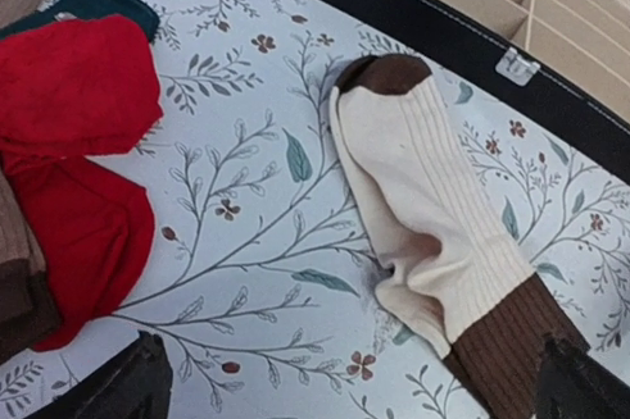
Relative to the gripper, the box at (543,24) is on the right.
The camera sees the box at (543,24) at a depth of 33.0 cm.
